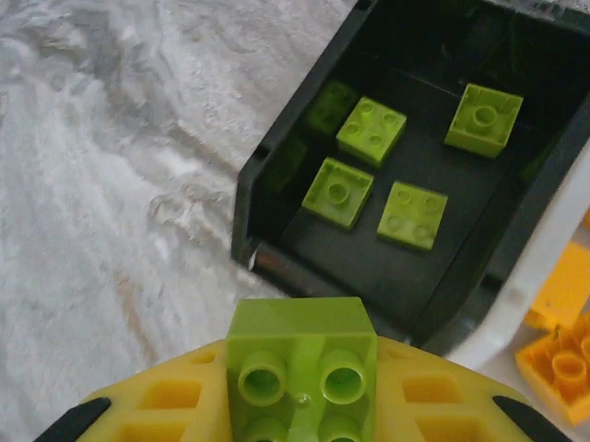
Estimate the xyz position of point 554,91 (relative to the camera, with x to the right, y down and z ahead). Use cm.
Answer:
(13.4, -6.7, 18.4)

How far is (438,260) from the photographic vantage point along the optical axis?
0.21 metres

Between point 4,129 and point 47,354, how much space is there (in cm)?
20.0

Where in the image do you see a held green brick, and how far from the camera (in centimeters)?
(300, 359), 7.4 centimeters

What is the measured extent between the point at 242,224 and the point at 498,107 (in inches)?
6.34

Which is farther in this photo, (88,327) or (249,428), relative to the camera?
(88,327)

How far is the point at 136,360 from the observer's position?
24.4 cm

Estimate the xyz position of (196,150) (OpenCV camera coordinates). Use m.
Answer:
(-0.074, -0.053, 0.269)

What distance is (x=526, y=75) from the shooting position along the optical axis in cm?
18.8

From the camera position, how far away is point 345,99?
0.679ft

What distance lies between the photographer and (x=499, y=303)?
13.6 cm

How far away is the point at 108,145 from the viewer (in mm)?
286

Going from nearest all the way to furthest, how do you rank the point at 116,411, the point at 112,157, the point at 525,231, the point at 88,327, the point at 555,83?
the point at 116,411, the point at 525,231, the point at 555,83, the point at 88,327, the point at 112,157

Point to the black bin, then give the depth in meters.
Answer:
[253,198], 0.175 meters

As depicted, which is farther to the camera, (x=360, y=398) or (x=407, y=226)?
(x=407, y=226)

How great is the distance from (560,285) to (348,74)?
150mm

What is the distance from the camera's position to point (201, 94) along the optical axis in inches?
10.97

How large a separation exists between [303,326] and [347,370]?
0.043 ft

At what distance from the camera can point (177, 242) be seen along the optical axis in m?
0.26
